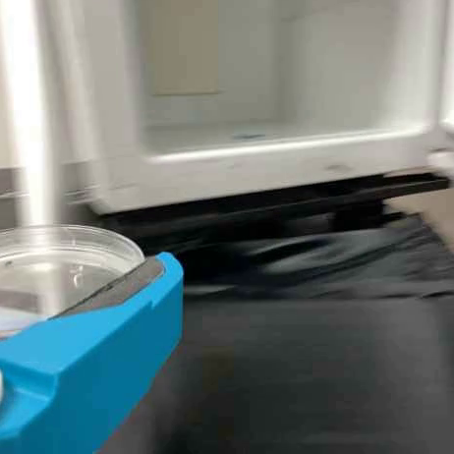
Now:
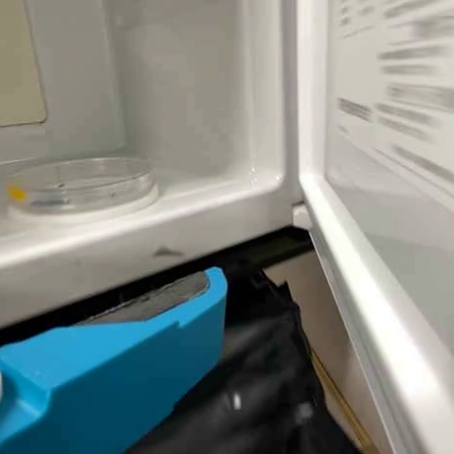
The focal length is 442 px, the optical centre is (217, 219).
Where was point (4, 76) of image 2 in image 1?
[194, 55]
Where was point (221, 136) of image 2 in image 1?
[371, 98]
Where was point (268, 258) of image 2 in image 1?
[408, 187]
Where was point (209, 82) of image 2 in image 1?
[366, 55]
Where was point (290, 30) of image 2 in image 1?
[444, 10]
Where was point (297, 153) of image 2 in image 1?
[439, 106]
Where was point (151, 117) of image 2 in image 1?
[304, 90]
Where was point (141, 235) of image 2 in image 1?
[320, 152]
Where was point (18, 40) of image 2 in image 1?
[207, 28]
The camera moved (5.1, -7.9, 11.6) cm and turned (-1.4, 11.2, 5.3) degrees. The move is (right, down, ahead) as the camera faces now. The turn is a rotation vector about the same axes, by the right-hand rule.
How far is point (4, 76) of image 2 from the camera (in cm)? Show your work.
Match in image 1: (194, 55)
Lens distortion: small
Corrected for the turn = (194, 55) rotated by (1.4, -11.2, -5.3) degrees = (88, 44)
Disparity in x = 88 - 4 = 84 px
Pixels from centre = 88 - 217 = -129 px
Depth = (focal length * move right - pixels from centre * move ahead) / disparity = (442 * 5.1 - (-129) * 11.6) / 84 = (2254.2 - (-1496.4)) / 84 = 3750.6 / 84 = 44.6 cm
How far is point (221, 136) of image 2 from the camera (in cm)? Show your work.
Match in image 1: (371, 98)
Lens distortion: small
Corrected for the turn = (371, 98) rotated by (1.4, -11.2, -5.3) degrees = (268, 83)
Disparity in y = 83 - 136 = -53 px
Pixels from centre = 83 - 219 = -136 px
Depth = (focal length * move down - pixels from centre * move ahead) / disparity = (442 * (-7.9) - (-136) * 11.6) / (-53) = (-3491.8 - (-1577.6)) / (-53) = -1914.2 / (-53) = 36.1 cm
